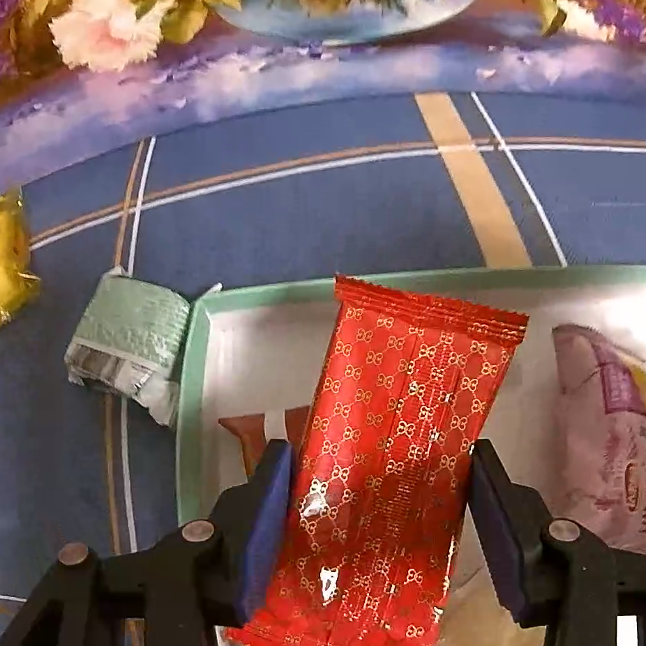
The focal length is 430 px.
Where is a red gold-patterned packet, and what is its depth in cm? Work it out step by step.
Position in the image: (397, 476)
Opposite edges: (298, 458), (463, 504)
Apparent span = √((463 - 298)² + (504 - 458)²) = 171 px
Actual span ≈ 4.6 cm
Depth = focal length × actual span / apparent span = 430 × 4.6 / 171 = 11.6 cm
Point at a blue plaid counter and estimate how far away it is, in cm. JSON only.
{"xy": [308, 197], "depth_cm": 23.3}
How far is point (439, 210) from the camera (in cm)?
23.1
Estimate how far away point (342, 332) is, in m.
0.12
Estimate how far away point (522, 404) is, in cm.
18.5
